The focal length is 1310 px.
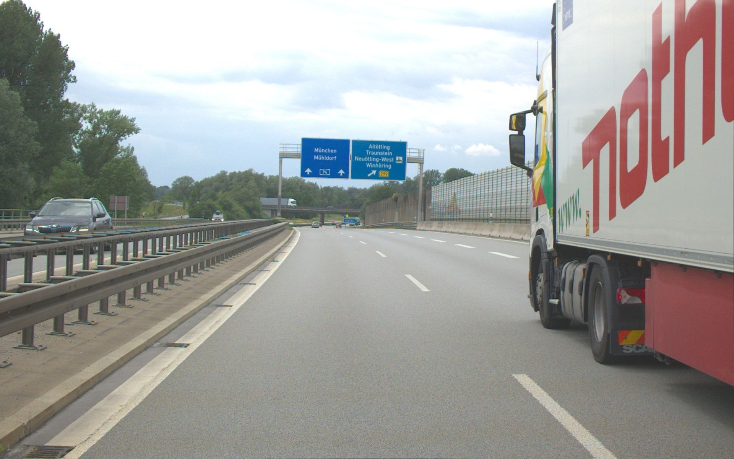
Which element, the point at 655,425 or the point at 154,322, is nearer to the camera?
the point at 655,425

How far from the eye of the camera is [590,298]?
13566mm

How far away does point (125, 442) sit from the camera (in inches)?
344

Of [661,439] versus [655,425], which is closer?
[661,439]

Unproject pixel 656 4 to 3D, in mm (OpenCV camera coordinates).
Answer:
(2312, -1733, 10370)

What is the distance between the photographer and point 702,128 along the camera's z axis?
897cm

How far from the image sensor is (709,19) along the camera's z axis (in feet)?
28.9

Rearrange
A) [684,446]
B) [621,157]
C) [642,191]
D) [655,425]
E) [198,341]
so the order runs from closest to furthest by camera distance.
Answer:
1. [684,446]
2. [655,425]
3. [642,191]
4. [621,157]
5. [198,341]

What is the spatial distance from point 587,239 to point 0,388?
20.6 ft

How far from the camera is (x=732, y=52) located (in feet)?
27.0

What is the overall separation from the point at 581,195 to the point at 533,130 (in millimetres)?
2457

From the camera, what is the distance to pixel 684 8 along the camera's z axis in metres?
9.48

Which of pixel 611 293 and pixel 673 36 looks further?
pixel 611 293

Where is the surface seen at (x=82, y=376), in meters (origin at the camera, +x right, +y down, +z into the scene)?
(-2.43, 1.29, 11.26)

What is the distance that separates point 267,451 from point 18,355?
451 cm

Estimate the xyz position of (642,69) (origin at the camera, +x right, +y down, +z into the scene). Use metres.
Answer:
(2.30, -1.28, 10.85)

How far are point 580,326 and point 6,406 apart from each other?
7153mm

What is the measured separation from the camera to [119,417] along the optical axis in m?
9.81

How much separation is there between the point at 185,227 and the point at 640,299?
1023 inches

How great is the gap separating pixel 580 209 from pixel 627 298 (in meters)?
2.65

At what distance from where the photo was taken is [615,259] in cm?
1190

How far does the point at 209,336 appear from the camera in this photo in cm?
1597

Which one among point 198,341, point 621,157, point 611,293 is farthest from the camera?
point 198,341
